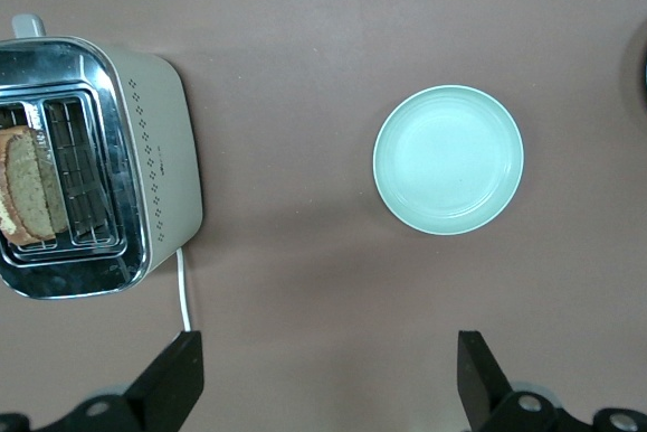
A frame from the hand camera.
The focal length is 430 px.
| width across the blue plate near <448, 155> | 20 centimeters |
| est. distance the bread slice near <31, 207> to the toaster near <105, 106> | 11 centimeters |
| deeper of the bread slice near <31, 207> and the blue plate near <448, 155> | the blue plate |
